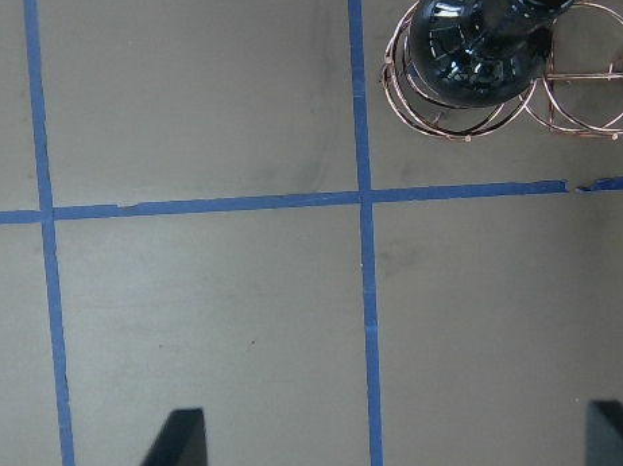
TCP lateral offset to the bottle at pixel (479, 32):
4.7 cm to the right
Hand cam up/down from the gripper's centerline for the bottle at pixel (479, 32):
up
forward gap from the gripper tips along the tool axis to the bottle at pixel (479, 32):
12.7 cm
